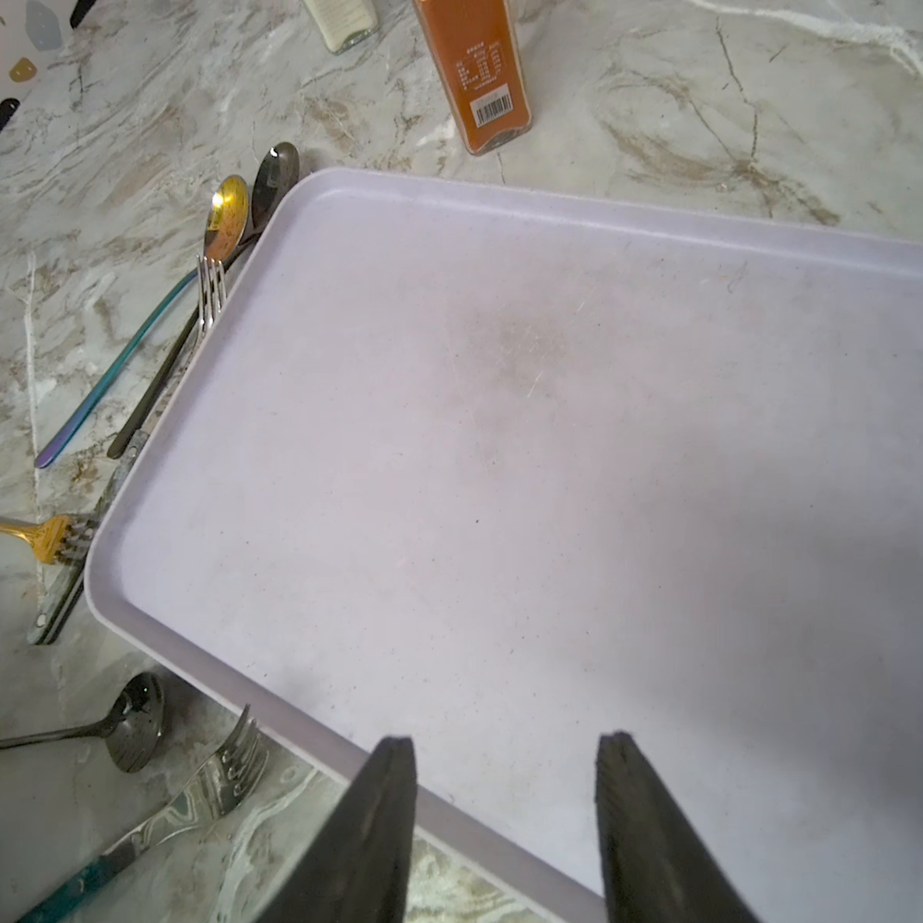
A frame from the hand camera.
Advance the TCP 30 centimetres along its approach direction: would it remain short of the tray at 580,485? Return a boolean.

False

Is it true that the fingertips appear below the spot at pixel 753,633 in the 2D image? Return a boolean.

True

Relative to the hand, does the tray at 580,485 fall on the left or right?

right

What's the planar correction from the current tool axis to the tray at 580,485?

3.0 centimetres right, 2.1 centimetres down

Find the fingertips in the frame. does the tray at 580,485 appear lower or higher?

Higher

